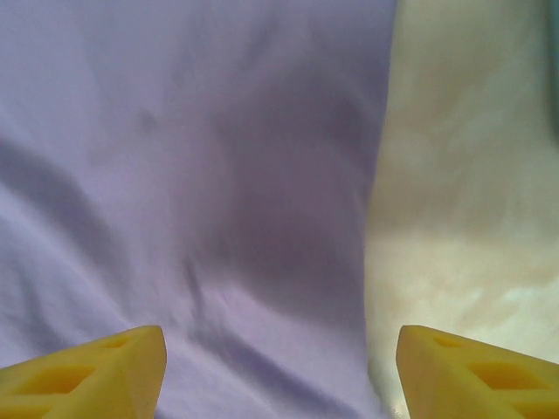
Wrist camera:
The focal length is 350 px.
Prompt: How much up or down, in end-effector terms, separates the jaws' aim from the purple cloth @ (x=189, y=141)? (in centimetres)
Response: Up 3.3 cm.

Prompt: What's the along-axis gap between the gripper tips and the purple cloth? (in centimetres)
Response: 8.9 cm.

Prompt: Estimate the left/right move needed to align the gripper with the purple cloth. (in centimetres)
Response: Left 4.2 cm.

